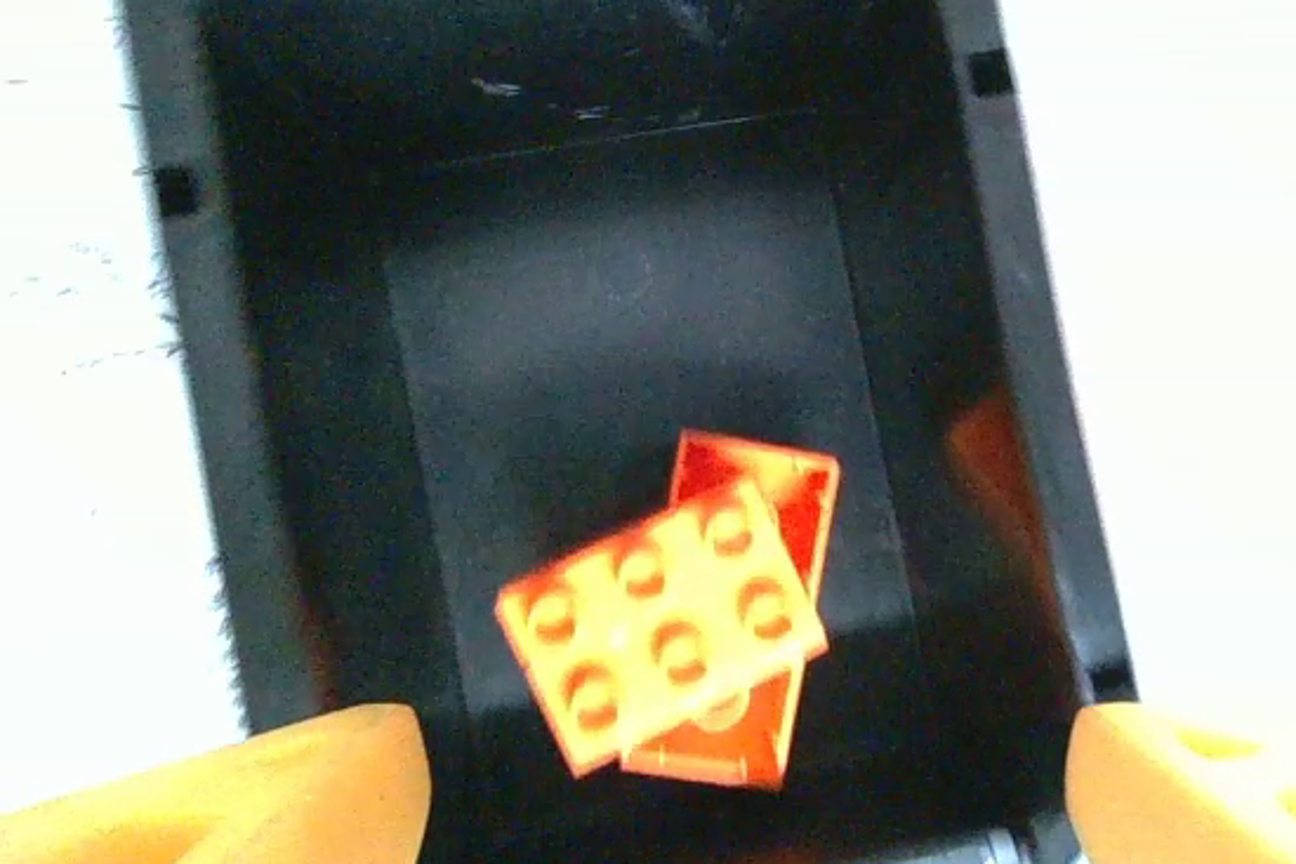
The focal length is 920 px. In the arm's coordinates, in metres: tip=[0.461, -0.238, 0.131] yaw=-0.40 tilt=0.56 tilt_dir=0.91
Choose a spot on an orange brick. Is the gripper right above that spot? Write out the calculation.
Orange brick: at (677, 610)
Where the gripper would land: (720, 641)
Error right in the image ≈ -0.007 m
Error up in the image ≈ 0.006 m
Image right, in the arm's axes = (cos(yaw), sin(yaw)) = (cos(-0.40), sin(-0.40)) = (0.921, -0.389)
Image up, in the arm's axes = (-sin(yaw), cos(yaw)) = (0.389, 0.921)
Move = error right × image right + error up × image up = -0.007 × (0.921, -0.389) + 0.006 × (0.389, 0.921) = (-0.004, 0.008) m
Target = tip + move = (0.461, -0.238) + (-0.004, 0.008) = (0.457, -0.230) m
Distance to move = √((-0.004)² + 0.008²) = 0.009 m
Lined up (within 0.02 m)? 0.009 < 0.02, so yes
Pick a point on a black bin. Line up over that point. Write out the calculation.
Black bin: at (547, 182)
Where the gripper would land: (720, 641)
Error right in the image ≈ -0.032 m
Error up in the image ≈ 0.093 m
Image right, in the arm's axes = (cos(yaw), sin(yaw)) = (cos(-0.40), sin(-0.40)) = (0.921, -0.389)
Image up, in the arm's axes = (-sin(yaw), cos(yaw)) = (0.389, 0.921)
Move = error right × image right + error up × image up = -0.032 × (0.921, -0.389) + 0.093 × (0.389, 0.921) = (0.007, 0.098) m
Target = tip + move = (0.461, -0.238) + (0.007, 0.098) = (0.468, -0.140) m
Distance to move = √(0.007² + 0.098²) = 0.098 m
Lined up to begin with (within 0.02 m)? 0.098 ≥ 0.02, so no
